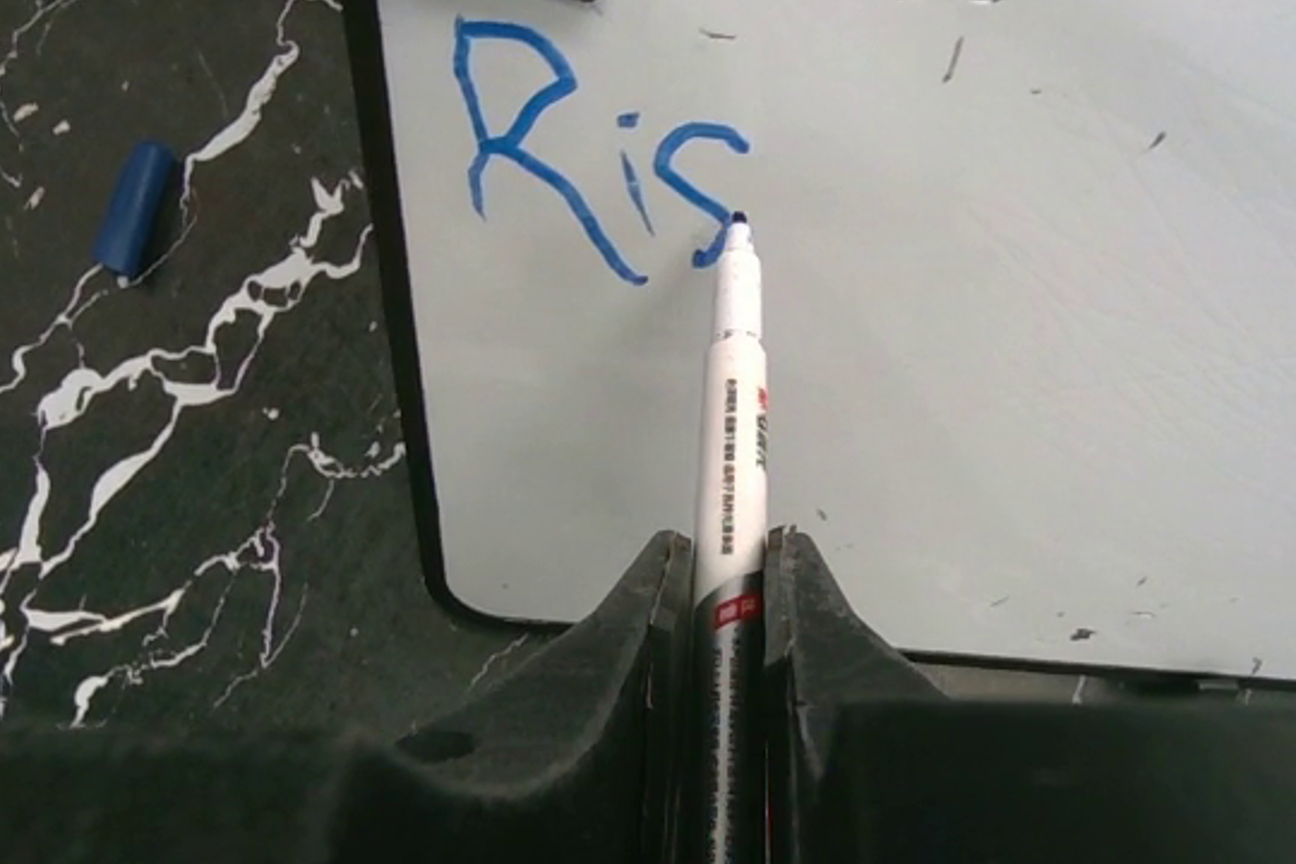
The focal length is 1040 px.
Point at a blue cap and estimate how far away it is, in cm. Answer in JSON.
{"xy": [138, 207], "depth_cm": 30.9}
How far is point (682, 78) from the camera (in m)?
0.18
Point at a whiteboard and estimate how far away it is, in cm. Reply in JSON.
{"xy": [1206, 279], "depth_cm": 21.2}
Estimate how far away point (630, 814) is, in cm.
8.4
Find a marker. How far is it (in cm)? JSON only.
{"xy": [733, 399], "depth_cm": 15.7}
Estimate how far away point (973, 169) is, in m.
0.19
